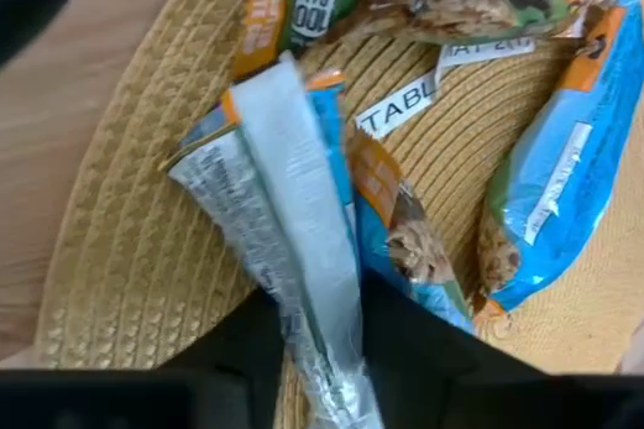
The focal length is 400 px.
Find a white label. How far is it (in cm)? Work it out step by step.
Pixel: (545, 209)
Endpoints: (529, 242), (589, 125)
Span in the image = sqrt((589 - 529)^2 + (242 - 125)^2) = 131 px
Actual span ≈ 4.1 cm
Depth = focal length * actual span / span in the image = 400 * 4.1 / 131 = 12.5 cm
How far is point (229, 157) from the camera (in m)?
0.076
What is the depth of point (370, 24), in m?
0.085
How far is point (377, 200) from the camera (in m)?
0.084
